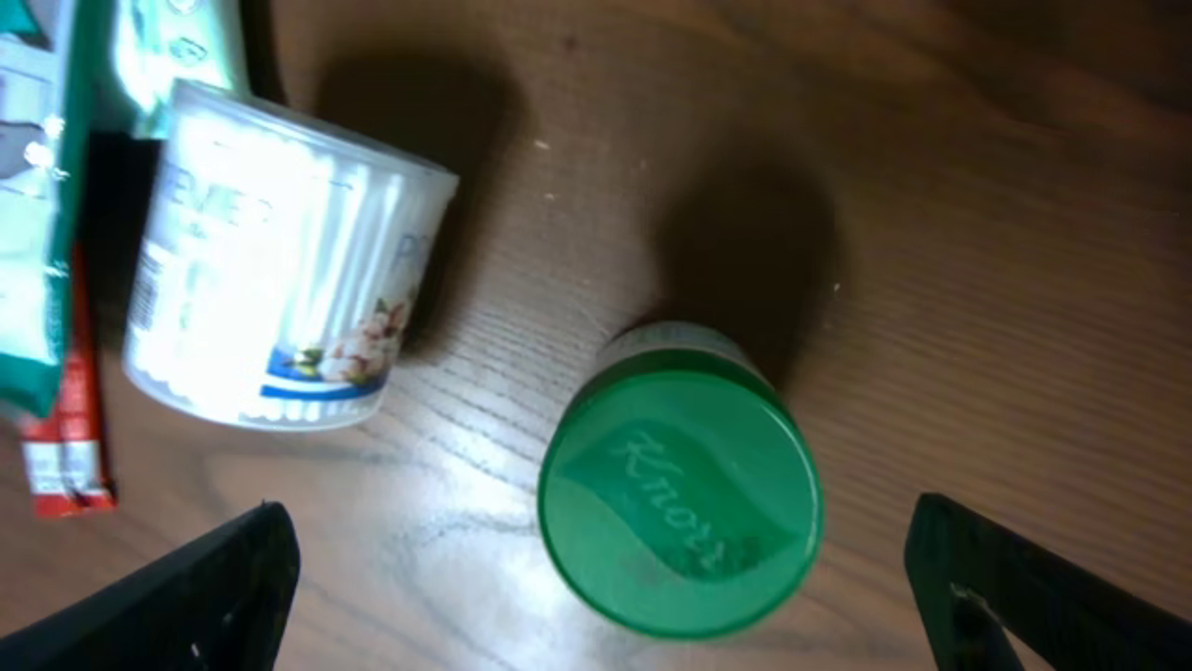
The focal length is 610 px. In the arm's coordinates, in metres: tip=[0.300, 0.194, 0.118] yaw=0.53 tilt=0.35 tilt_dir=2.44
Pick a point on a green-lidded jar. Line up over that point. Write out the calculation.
Green-lidded jar: at (680, 496)
Going straight down, the gripper lands at: (613, 470)
Error right in the image ≈ 0.015 m
Error up in the image ≈ -0.006 m
Image right, in the arm's axes = (cos(yaw), sin(yaw)) = (cos(0.53), sin(0.53)) = (0.863, 0.506)
Image up, in the arm's axes = (-sin(yaw), cos(yaw)) = (-0.506, 0.863)
Move = error right × image right + error up × image up = 0.015 × (0.863, 0.506) + (-0.006) × (-0.506, 0.863) = (0.016, 0.002) m
Target = tip + move = (0.300, 0.194) + (0.016, 0.002) = (0.316, 0.196) m
Distance to move = √(0.016² + 0.002²) = 0.016 m
Lined up before moving (within 0.02 m)? 0.016 < 0.02, so yes
